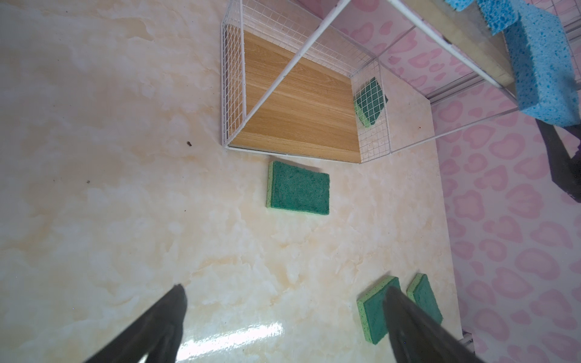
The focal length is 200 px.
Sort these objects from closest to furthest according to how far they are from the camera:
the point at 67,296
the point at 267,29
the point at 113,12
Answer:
the point at 67,296 → the point at 113,12 → the point at 267,29

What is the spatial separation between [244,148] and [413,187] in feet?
1.633

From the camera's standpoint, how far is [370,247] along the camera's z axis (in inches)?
16.82

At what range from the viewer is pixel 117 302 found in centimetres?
20.7

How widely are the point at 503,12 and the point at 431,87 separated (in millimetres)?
646

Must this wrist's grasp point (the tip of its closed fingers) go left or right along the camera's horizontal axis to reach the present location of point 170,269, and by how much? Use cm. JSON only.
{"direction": "left", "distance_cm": 13.3}

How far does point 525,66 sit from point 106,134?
43.0 cm

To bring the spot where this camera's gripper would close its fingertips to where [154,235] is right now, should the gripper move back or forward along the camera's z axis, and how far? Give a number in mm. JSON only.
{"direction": "forward", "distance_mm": 138}

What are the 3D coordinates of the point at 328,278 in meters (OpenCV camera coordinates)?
(0.076, 0.160, 0.354)

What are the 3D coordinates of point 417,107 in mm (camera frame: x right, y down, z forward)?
(437, -225, 670)

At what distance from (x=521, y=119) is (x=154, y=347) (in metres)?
0.901

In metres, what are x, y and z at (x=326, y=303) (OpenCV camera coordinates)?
(0.069, 0.194, 0.342)

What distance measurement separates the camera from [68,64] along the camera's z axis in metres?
0.217

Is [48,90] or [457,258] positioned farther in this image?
[457,258]

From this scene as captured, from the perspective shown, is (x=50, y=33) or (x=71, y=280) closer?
(x=71, y=280)

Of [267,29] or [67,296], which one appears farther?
[267,29]

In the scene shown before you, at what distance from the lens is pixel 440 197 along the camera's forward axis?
0.647 meters

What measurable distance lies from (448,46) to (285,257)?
289mm

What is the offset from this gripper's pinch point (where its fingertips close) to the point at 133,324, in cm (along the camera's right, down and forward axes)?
(-5.2, -0.4, -2.5)

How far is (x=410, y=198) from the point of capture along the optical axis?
0.549 meters

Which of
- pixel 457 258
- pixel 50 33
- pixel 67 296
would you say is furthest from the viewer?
pixel 457 258

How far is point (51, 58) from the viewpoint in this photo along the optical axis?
21.1 cm

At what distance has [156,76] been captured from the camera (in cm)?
26.1

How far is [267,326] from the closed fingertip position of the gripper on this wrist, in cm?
23.7

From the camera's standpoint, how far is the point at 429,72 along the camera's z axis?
64.9 centimetres

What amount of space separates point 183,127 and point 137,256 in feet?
0.505

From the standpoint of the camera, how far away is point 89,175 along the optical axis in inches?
8.34
